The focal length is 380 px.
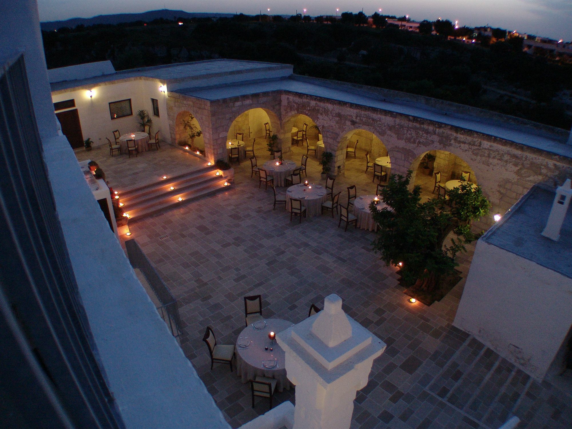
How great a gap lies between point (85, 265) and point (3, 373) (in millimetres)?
3145

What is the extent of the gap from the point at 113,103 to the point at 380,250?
1315 centimetres

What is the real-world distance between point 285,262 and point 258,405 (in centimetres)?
422

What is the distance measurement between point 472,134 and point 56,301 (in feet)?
40.1

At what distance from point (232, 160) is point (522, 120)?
427 inches

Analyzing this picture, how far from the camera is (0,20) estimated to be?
3.93 metres

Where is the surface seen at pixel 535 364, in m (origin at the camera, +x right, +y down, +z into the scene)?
(4.87, 2.92, 7.50)

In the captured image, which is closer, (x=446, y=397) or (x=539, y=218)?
(x=446, y=397)

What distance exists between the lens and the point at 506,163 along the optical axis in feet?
35.5

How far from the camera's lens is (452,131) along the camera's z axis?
38.5 feet

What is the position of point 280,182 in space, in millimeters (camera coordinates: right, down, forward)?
(-199, -1189, 14477)

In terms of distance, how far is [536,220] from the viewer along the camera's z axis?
8.70m

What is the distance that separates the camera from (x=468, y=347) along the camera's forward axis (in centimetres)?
813

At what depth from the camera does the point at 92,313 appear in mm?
2908

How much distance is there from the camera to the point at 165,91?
15.7 meters

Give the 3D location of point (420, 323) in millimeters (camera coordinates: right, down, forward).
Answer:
(3037, 2450, 8688)

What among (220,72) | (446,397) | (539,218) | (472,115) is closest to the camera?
(446,397)

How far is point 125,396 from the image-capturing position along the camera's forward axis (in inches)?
90.8

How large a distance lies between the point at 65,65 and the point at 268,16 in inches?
1556

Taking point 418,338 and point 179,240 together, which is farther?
point 179,240

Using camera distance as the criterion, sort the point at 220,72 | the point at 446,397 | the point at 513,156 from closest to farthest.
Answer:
the point at 446,397, the point at 513,156, the point at 220,72

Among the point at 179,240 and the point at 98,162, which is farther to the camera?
the point at 98,162

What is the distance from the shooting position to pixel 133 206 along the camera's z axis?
12578 mm
